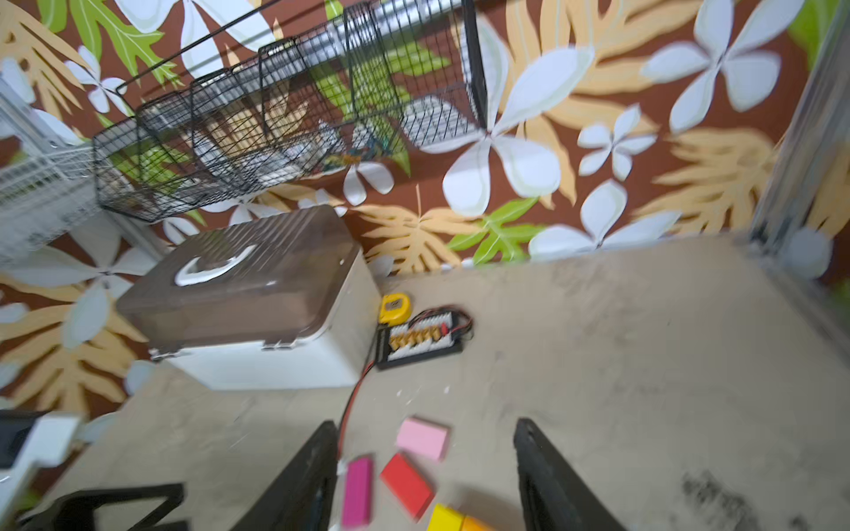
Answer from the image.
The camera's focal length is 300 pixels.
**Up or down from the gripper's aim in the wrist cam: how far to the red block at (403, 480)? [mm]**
down by 265

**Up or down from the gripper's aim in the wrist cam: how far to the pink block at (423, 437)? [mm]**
down by 250

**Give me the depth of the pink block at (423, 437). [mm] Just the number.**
361

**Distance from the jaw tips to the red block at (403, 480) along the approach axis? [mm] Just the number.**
135

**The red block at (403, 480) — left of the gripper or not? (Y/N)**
Y.

